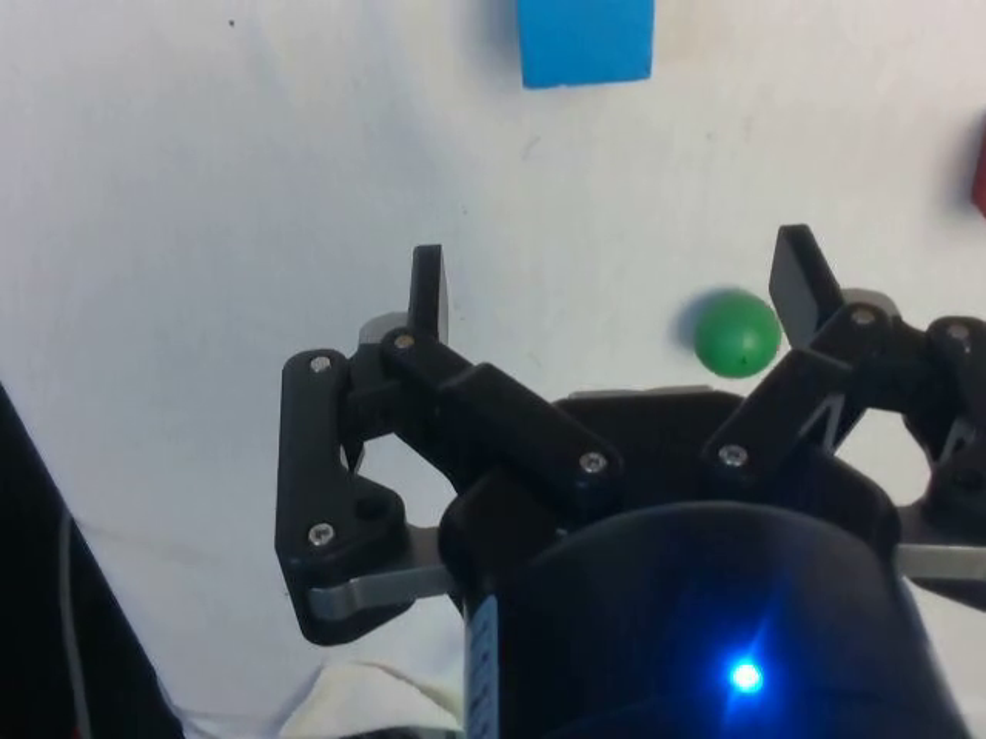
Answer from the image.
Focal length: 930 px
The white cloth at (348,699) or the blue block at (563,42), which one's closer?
The blue block.
